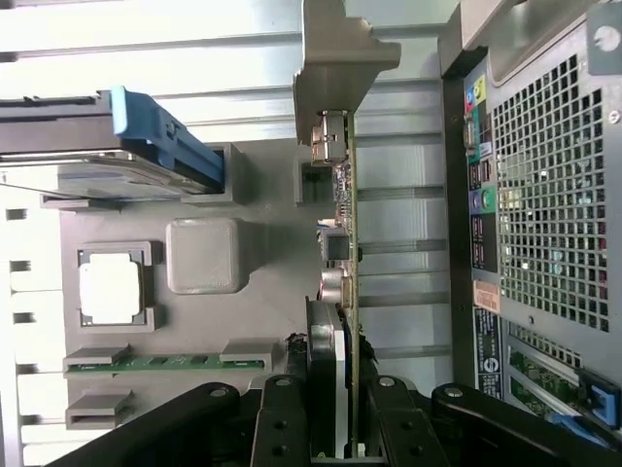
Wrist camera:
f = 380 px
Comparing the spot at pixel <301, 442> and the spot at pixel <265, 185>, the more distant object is the spot at pixel <265, 185>.
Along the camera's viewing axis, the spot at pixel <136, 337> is 282 mm out.
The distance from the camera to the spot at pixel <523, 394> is 236 mm.
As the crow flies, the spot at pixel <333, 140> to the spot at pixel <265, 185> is 161 mm.
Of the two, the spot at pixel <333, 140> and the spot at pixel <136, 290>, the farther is the spot at pixel <136, 290>.
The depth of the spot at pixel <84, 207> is 246 mm.
